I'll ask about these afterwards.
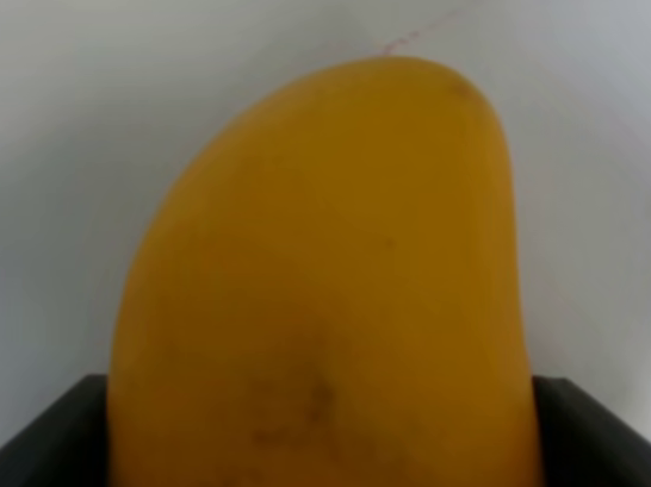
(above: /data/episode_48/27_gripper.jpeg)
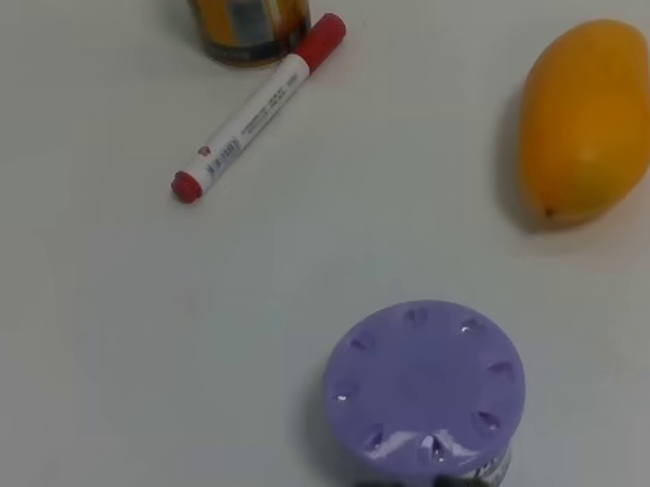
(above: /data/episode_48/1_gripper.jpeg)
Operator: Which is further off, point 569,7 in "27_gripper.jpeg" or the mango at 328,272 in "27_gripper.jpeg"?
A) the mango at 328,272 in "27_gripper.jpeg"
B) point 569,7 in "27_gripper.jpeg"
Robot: B) point 569,7 in "27_gripper.jpeg"
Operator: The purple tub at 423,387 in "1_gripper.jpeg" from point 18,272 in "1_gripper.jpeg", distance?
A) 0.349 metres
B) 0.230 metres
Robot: B) 0.230 metres
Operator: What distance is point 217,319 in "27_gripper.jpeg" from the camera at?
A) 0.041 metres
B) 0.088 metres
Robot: B) 0.088 metres
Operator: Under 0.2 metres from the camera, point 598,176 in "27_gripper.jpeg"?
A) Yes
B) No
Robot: A) Yes
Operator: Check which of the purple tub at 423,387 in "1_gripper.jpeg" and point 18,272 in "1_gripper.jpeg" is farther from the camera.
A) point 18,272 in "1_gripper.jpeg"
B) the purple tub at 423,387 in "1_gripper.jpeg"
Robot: A) point 18,272 in "1_gripper.jpeg"
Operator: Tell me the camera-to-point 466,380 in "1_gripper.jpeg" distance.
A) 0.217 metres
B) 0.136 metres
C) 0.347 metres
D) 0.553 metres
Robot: C) 0.347 metres
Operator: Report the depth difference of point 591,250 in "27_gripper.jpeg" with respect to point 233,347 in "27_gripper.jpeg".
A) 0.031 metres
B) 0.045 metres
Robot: B) 0.045 metres
